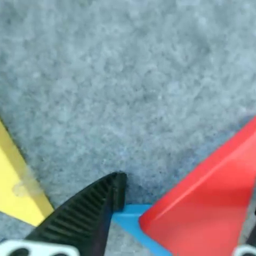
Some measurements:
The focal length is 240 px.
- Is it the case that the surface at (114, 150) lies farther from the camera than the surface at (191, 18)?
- Yes.
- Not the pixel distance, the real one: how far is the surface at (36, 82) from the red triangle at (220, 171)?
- 8.3 centimetres.
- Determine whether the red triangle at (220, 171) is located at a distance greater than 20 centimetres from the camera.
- No.
